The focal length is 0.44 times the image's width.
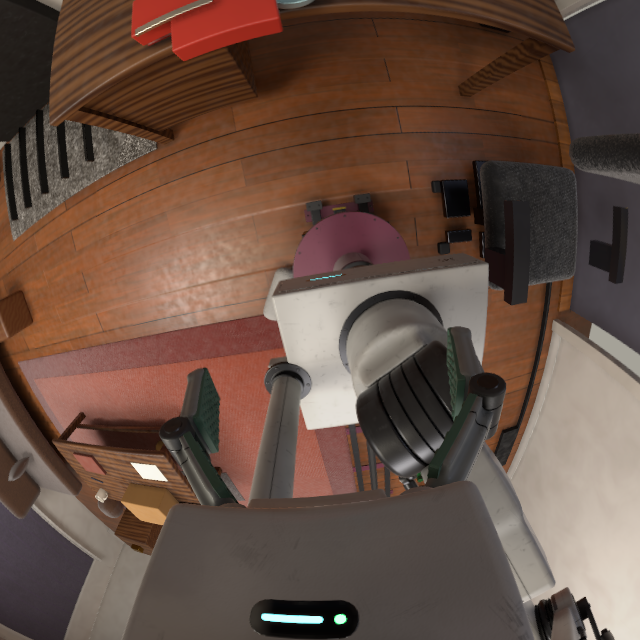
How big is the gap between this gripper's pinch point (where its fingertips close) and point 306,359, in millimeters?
340

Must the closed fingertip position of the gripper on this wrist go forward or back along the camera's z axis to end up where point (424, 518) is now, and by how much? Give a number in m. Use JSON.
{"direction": "back", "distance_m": 0.112}

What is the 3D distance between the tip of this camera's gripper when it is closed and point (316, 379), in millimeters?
363

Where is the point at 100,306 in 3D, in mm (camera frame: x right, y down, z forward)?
(-1386, -85, 1401)

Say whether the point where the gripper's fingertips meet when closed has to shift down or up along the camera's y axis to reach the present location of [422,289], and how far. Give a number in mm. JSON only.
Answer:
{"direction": "up", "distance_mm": 77}

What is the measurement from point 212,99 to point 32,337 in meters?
2.37

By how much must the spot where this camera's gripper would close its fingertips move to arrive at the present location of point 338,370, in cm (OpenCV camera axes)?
(2.9, 6.4, 34.6)

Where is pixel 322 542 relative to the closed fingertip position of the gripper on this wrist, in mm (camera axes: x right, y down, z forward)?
(-3, 17, -112)

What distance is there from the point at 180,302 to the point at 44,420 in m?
2.66

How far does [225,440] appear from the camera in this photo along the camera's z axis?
178.4cm

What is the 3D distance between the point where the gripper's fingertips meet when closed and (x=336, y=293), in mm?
298

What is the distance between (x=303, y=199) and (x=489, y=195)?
0.80 m

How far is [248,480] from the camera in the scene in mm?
1979

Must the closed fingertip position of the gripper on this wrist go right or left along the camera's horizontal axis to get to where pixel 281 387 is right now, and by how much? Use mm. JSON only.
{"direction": "left", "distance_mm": 68}

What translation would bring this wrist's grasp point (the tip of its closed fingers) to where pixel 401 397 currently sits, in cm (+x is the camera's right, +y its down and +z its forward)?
(8.2, 5.4, 12.3)

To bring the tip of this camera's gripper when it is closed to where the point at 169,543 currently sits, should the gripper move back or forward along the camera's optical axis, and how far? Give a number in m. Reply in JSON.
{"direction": "back", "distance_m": 0.113}

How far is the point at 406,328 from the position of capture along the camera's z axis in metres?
0.35

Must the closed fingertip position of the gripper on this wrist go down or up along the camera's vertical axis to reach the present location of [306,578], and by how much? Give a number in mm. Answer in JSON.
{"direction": "down", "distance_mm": 21}

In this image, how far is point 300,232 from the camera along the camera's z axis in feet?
4.16

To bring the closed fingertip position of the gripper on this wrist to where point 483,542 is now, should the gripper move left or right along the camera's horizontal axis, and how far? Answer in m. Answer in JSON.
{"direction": "right", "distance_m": 0.027}
